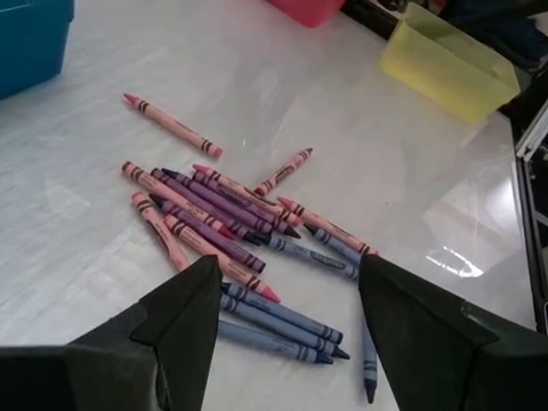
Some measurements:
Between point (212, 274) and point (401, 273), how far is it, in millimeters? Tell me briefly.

Straight-line distance, point (401, 273) to point (212, 274): 47 mm.

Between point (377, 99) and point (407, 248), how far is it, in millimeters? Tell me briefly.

Straight-line distance, point (407, 248) to point (377, 99): 245 mm.

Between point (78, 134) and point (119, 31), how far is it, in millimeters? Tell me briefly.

Straight-line distance, point (119, 31) to point (78, 134): 153 mm.

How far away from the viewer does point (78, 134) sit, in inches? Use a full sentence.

The z-distance from the camera to point (78, 134) is 10.2 in.

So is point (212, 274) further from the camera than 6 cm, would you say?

yes

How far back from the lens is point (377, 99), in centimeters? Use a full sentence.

Relative to the camera, point (377, 99) sits at a depth of 50.1 cm.

